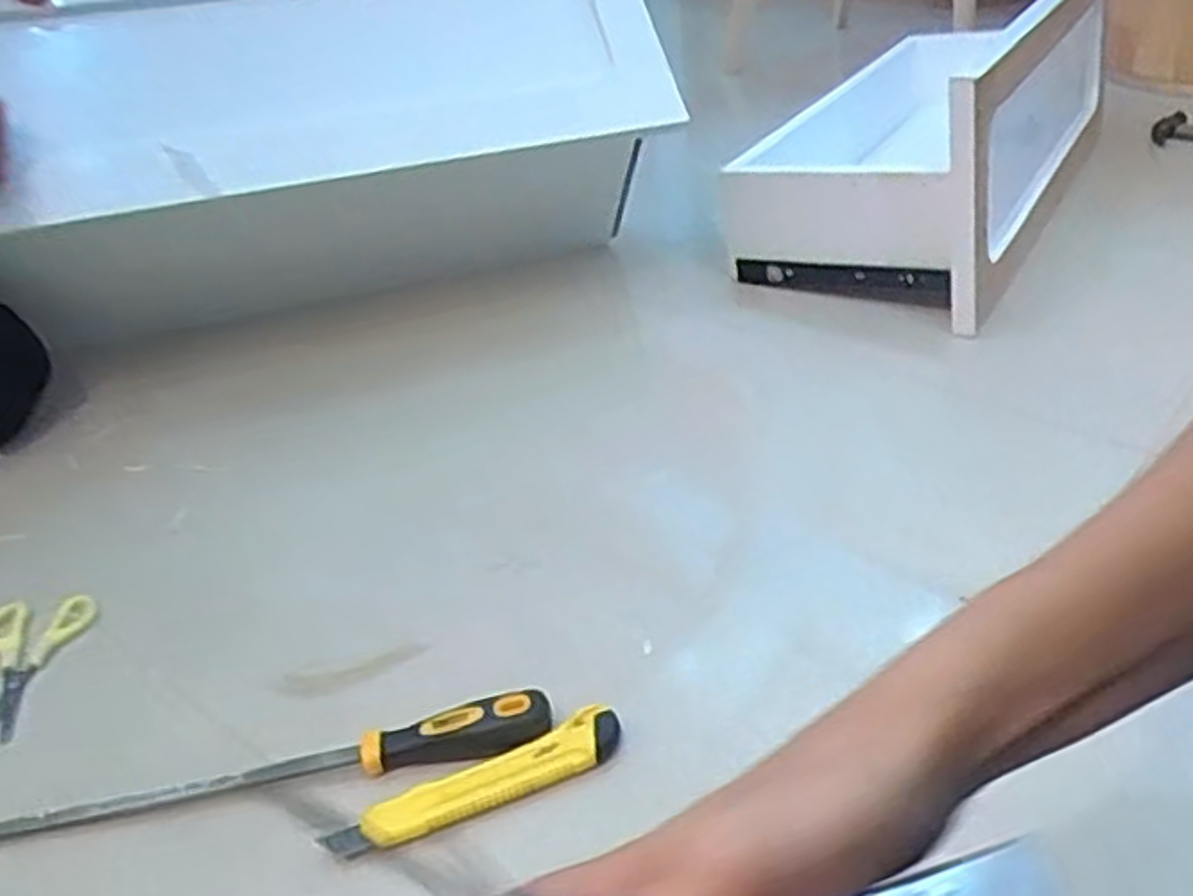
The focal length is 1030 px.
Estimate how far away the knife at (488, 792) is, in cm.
56.6
